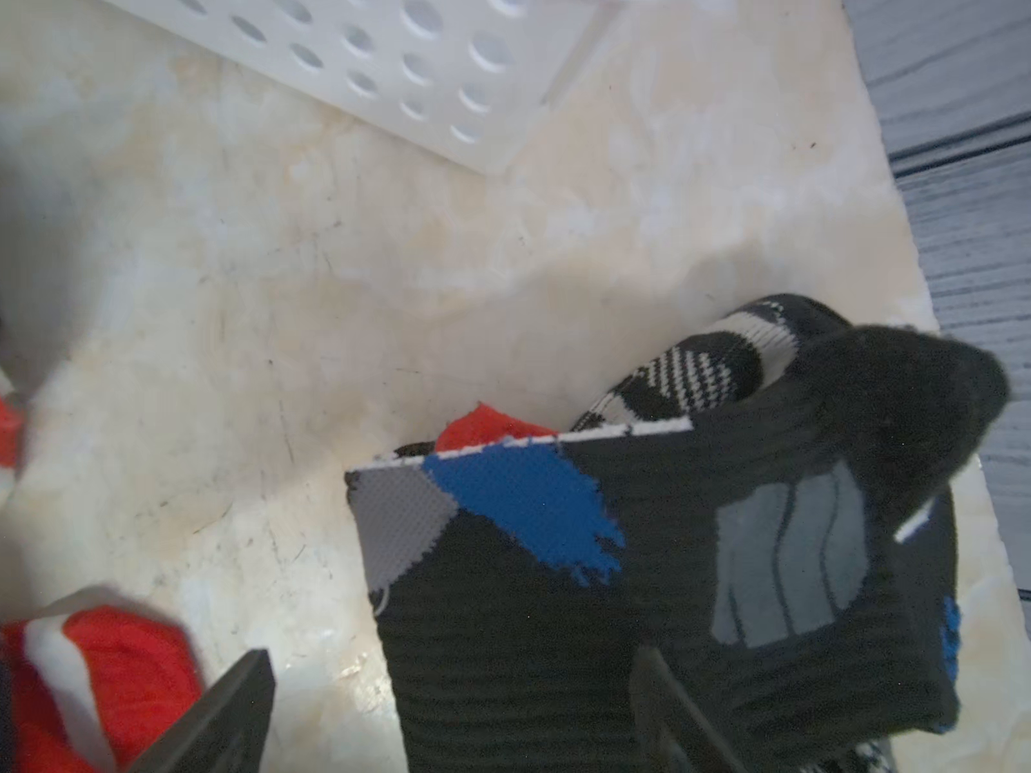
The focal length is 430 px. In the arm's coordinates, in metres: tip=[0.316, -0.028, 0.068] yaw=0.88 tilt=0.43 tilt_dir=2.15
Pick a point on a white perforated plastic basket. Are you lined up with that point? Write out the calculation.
White perforated plastic basket: at (453, 73)
Where the gripper would land: (456, 645)
Gap right in the image ~ -0.002 m
Gap up in the image ~ 0.118 m
Image right, in the arm's axes = (cos(yaw), sin(yaw)) = (cos(0.88), sin(0.88)) = (0.637, 0.771)
Image up, in the arm's axes = (-sin(yaw), cos(yaw)) = (-0.771, 0.637)
Move = gap right * image right + gap up * image up = -0.002 * (0.637, 0.771) + 0.118 * (-0.771, 0.637) = (-0.092, 0.074) m
Goal = tip + move = (0.316, -0.028) + (-0.092, 0.074) = (0.224, 0.046) m
Distance to move = sqrt((-0.092)**2 + 0.074**2) = 0.118 m
Lined up (within 0.02 m)? 0.118 >= 0.02, so no
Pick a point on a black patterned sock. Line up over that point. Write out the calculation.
Black patterned sock: at (737, 543)
Where the gripper would land: (456, 645)
Gap right in the image ~ 0.061 m
Gap up in the image ~ 0.025 m
Image right, in the arm's axes = (cos(yaw), sin(yaw)) = (cos(0.88), sin(0.88)) = (0.637, 0.771)
Image up, in the arm's axes = (-sin(yaw), cos(yaw)) = (-0.771, 0.637)
Move = gap right * image right + gap up * image up = 0.061 * (0.637, 0.771) + 0.025 * (-0.771, 0.637) = (0.020, 0.063) m
Goal = tip + move = (0.316, -0.028) + (0.020, 0.063) = (0.336, 0.035) m
Distance to move = sqrt(0.020**2 + 0.063**2) = 0.066 m
Lined up before moving (within 0.02 m)? 0.066 >= 0.02, so no
